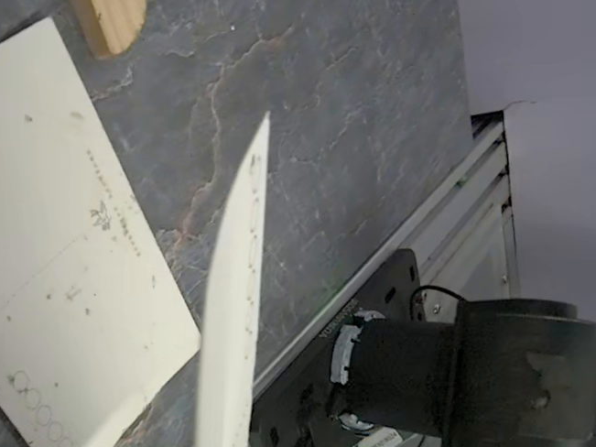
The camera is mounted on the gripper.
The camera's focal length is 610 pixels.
[request] Which is closer to where the photo was taken from, pixel (295, 168) or pixel (122, 387)?
A: pixel (295, 168)
B: pixel (122, 387)
[reply] B
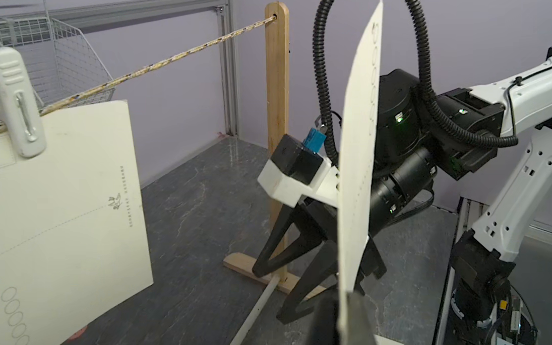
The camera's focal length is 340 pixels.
[request] Which is closer to where the photo was taken from, pixel (229, 230) or pixel (186, 97)?
A: pixel (229, 230)
B: pixel (186, 97)
[reply] A
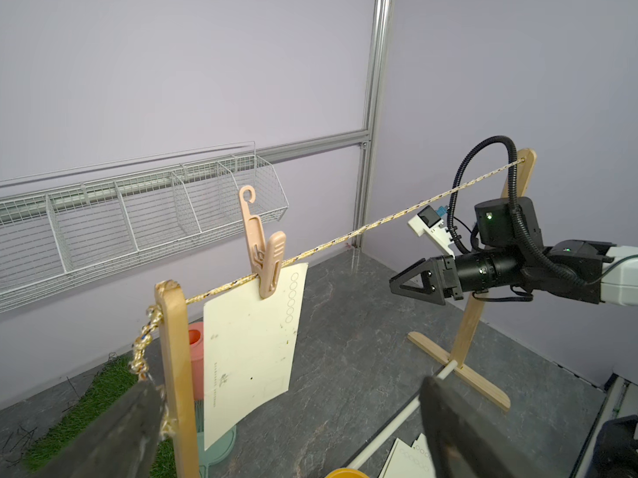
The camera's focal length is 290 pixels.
[request] Which is closer to where the photo was taken from, pixel (38, 75) or pixel (242, 384)?
A: pixel (242, 384)
B: pixel (38, 75)
[reply] A
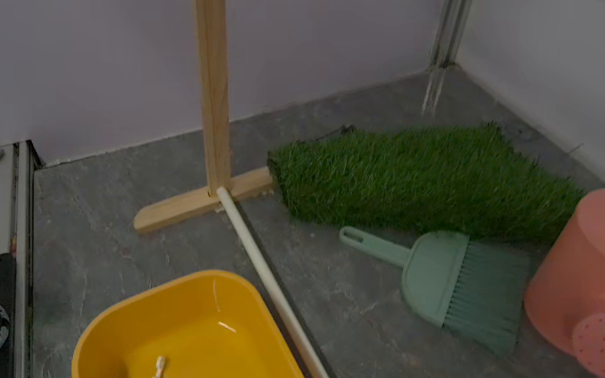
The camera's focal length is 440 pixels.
[request] Which is closer to where the photo was taken from, pixel (256, 373) or pixel (504, 57)?
A: pixel (504, 57)
B: pixel (256, 373)
[reply] B
